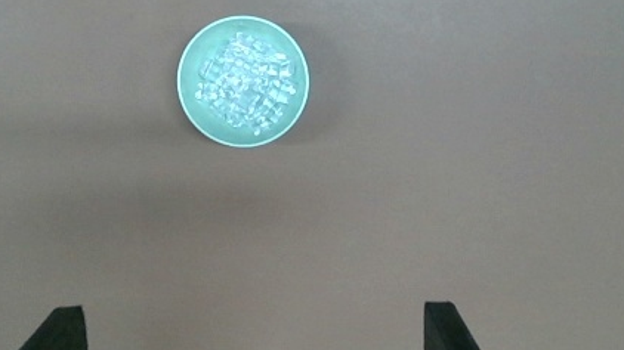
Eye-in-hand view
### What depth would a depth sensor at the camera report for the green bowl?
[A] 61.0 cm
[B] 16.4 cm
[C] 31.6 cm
[A]

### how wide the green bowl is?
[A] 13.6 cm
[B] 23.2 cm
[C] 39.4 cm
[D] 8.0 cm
[A]

